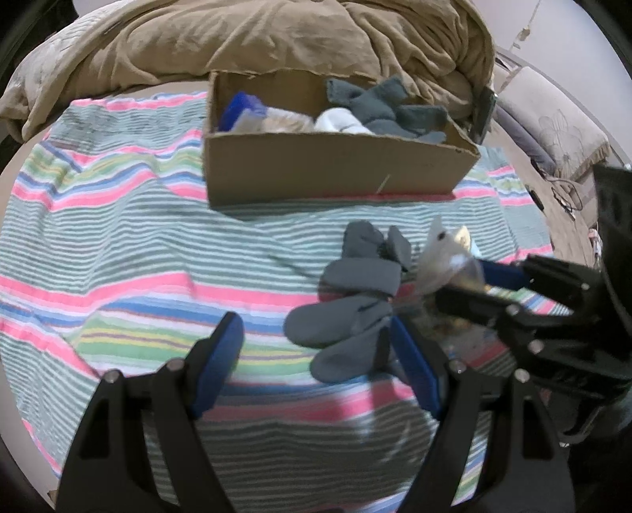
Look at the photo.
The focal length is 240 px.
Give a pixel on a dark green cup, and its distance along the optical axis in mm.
This photo doesn't show any dark green cup.
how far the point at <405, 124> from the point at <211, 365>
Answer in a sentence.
The real-world distance between the point at <405, 124> and the point at <211, 365> is approximately 268 millimeters.
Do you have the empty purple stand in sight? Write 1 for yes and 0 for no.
0
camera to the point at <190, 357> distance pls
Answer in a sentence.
The point at <190, 357> appears at a camera distance of 77 millimeters.
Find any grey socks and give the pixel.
<348, 312>
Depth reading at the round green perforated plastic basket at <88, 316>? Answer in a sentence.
I can't answer that: there isn't a round green perforated plastic basket in the photo.
